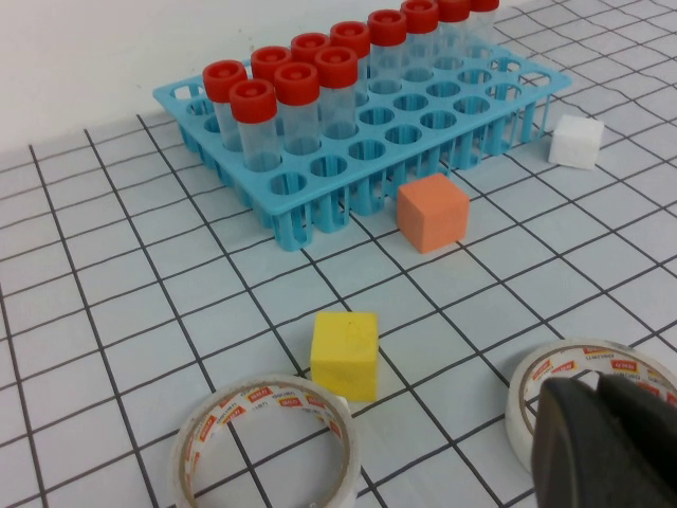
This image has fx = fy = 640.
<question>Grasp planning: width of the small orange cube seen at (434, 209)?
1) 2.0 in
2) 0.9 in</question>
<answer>1)</answer>
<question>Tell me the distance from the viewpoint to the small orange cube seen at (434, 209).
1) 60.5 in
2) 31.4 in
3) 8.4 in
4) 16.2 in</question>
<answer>4)</answer>
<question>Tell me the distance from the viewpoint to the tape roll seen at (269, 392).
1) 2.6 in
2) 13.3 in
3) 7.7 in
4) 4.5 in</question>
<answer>2)</answer>
